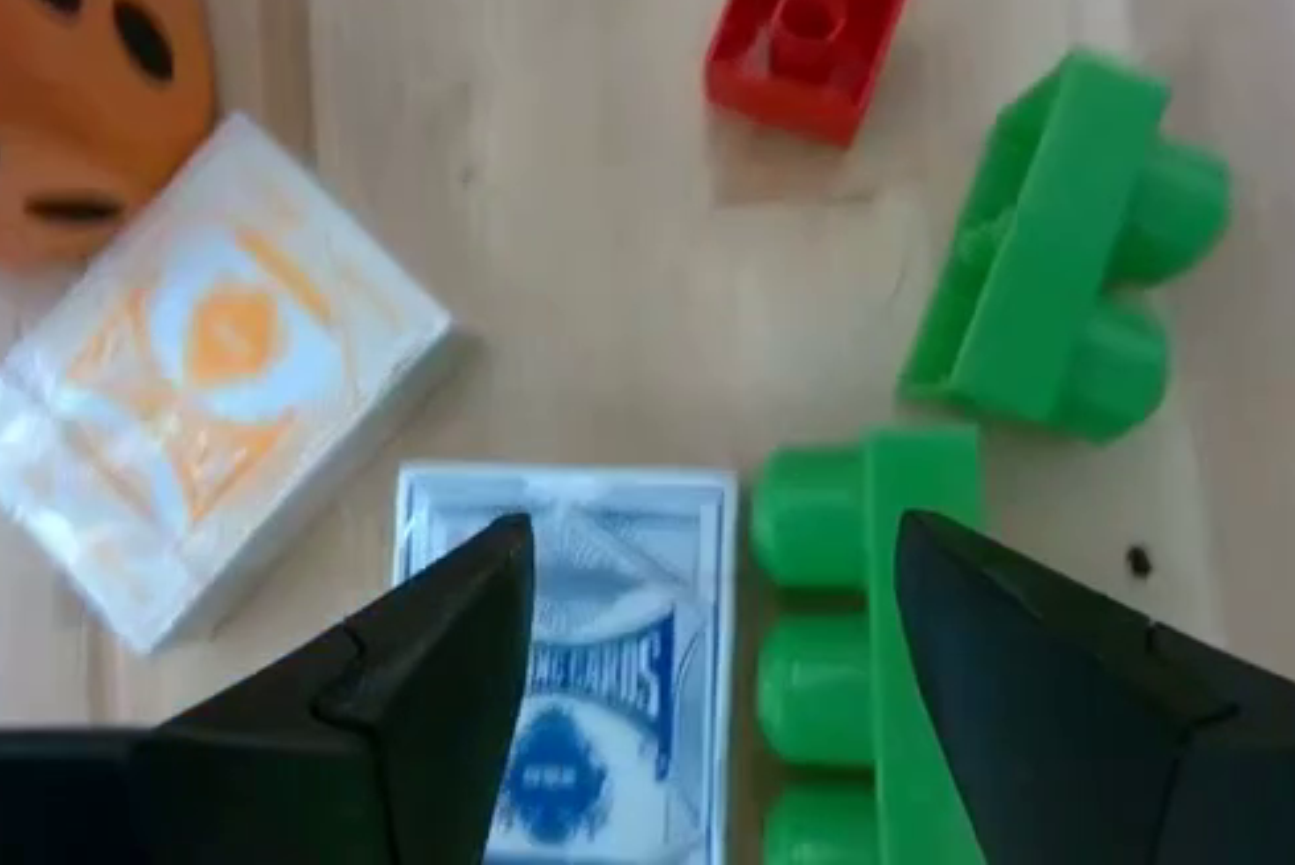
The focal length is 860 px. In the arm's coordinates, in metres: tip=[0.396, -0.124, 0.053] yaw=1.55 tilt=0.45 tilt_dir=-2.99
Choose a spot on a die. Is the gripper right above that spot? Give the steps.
Die: pixel (6, 62)
Going straight down, the gripper lands at: (723, 524)
Offset right in the image ≈ -0.110 m
Offset up in the image ≈ 0.073 m
Image right, in the arm's axes = (cos(yaw), sin(yaw)) = (cos(1.55), sin(1.55)) = (0.021, 1.000)
Image up, in the arm's axes = (-sin(yaw), cos(yaw)) = (-1.000, 0.021)
Move = offset right × image right + offset up × image up = -0.110 × (0.021, 1.000) + 0.073 × (-1.000, 0.021) = (-0.075, -0.108) m
Target = tip + move = (0.396, -0.124) + (-0.075, -0.108) = (0.321, -0.232) m
Length of the move = √((-0.075)² + (-0.108)²) = 0.131 m
Lined up (within 0.02 m)? 0.131 ≥ 0.02, so no
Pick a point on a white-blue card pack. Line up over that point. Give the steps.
White-blue card pack: pixel (611, 800)
Going straight down, the gripper lands at: (723, 524)
Offset right in the image ≈ -0.021 m
Offset up in the image ≈ -0.050 m
Image right, in the arm's axes = (cos(yaw), sin(yaw)) = (cos(1.55), sin(1.55)) = (0.021, 1.000)
Image up, in the arm's axes = (-sin(yaw), cos(yaw)) = (-1.000, 0.021)
Move = offset right × image right + offset up × image up = -0.021 × (0.021, 1.000) + (-0.050) × (-1.000, 0.021) = (0.050, -0.022) m
Target = tip + move = (0.396, -0.124) + (0.050, -0.022) = (0.446, -0.146) m
Length of the move = √(0.050² + (-0.022)²) = 0.055 m
Already lined up (within 0.02 m)? 0.055 ≥ 0.02, so no
